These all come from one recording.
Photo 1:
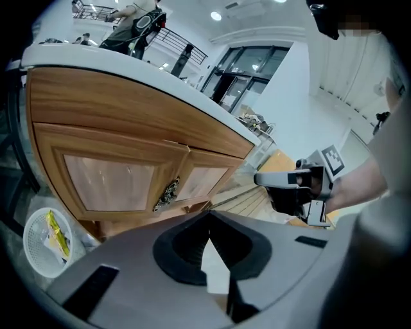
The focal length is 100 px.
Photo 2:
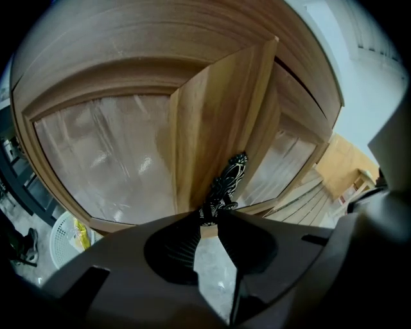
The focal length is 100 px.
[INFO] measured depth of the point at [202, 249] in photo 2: 46 centimeters
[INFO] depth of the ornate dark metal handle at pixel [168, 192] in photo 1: 28 centimeters
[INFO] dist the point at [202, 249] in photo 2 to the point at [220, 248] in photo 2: 10 centimeters
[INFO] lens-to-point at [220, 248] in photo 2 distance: 47 centimeters
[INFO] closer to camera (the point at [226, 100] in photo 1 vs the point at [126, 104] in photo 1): the point at [126, 104] in photo 1
